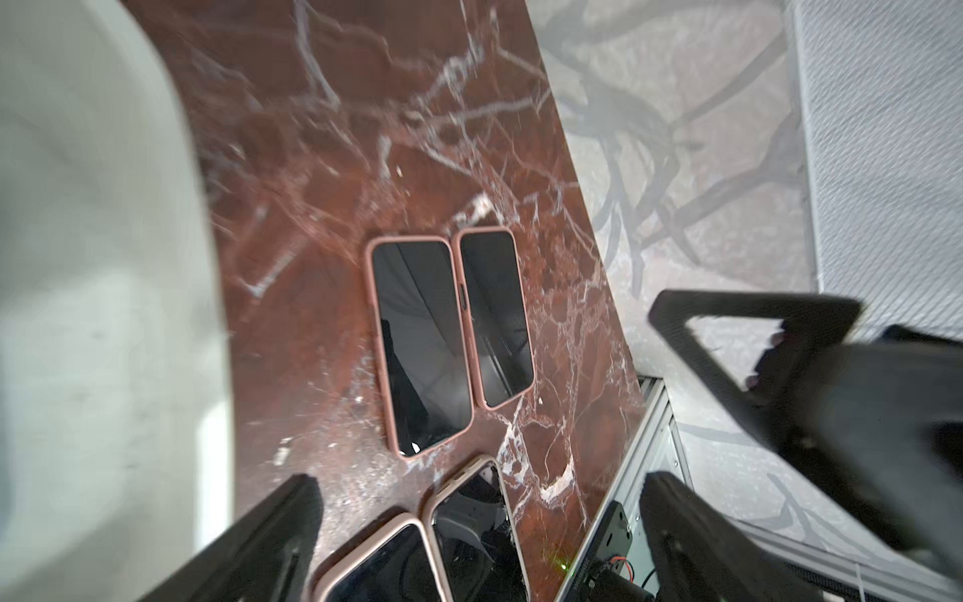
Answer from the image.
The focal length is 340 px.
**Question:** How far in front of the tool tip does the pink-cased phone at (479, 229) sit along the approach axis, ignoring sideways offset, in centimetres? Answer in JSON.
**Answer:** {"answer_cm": 24.2}

